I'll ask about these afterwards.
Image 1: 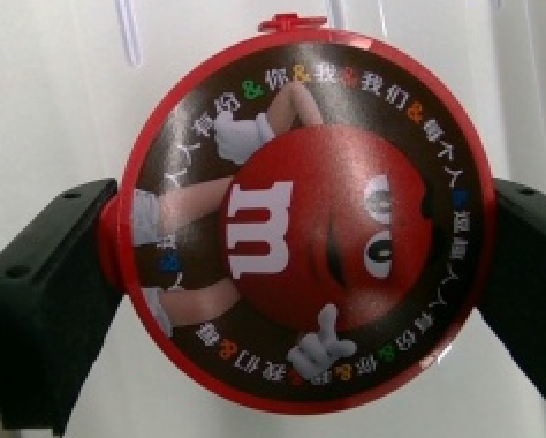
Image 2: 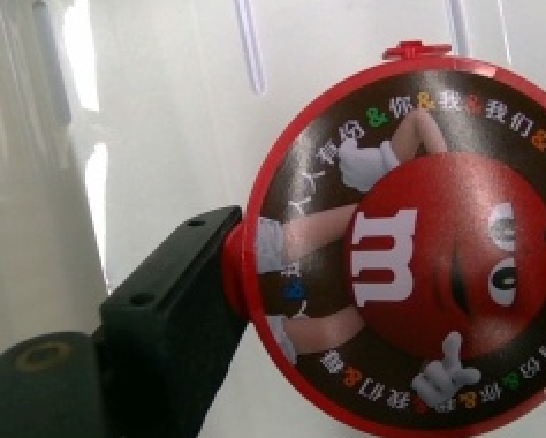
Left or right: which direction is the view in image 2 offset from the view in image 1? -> left
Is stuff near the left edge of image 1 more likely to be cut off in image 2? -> no
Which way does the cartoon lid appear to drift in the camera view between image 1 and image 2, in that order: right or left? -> right
